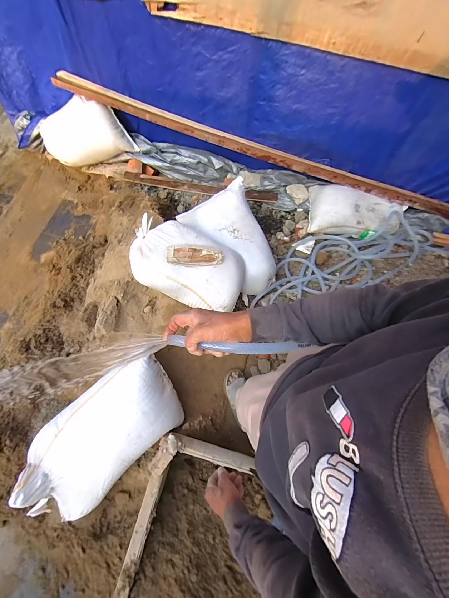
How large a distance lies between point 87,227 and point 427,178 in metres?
2.086

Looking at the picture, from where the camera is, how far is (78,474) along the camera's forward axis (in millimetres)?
916

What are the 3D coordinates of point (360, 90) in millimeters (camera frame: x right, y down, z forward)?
(611, -935, 1118)

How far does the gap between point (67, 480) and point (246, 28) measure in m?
1.905

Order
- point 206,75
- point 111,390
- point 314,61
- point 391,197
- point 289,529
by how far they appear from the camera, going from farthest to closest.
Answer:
1. point 391,197
2. point 206,75
3. point 314,61
4. point 111,390
5. point 289,529

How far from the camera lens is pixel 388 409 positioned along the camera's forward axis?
0.179 m

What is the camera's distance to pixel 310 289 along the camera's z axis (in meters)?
1.372

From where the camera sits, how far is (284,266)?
1456mm

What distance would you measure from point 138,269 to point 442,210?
1.733 meters

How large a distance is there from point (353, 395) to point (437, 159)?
1.660 metres

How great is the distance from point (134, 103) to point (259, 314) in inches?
62.28

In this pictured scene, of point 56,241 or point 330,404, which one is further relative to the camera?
point 56,241

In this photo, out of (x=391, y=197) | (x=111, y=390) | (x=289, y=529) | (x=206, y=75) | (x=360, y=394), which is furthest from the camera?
(x=391, y=197)

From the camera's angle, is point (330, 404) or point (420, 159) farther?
point (420, 159)

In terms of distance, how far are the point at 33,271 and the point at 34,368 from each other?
1.336 meters

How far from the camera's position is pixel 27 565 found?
105.3 centimetres

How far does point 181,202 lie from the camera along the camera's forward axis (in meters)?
1.629

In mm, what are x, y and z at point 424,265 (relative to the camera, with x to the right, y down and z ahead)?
(1069, -181, 1331)

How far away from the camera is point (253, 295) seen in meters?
1.371

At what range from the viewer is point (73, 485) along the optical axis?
0.921 meters

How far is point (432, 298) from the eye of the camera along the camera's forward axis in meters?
0.286

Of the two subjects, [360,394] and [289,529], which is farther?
[289,529]

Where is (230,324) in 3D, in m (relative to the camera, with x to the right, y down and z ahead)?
(0.009, 0.041, 0.398)
